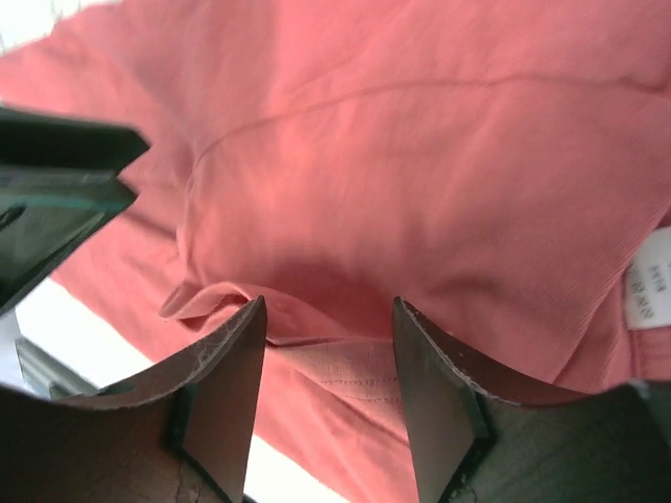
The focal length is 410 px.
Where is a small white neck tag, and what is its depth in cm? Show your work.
Pixel: (650, 277)
Edges: (646, 237), (646, 329)
Size in pixels = 329 - 237 = 92 px
True size ≈ 2.6 cm
Distance = focal length * true size / size in pixels = 410 * 2.6 / 92 = 11.6 cm
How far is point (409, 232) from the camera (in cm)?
16.1
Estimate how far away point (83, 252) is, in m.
0.40
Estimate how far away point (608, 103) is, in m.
0.11
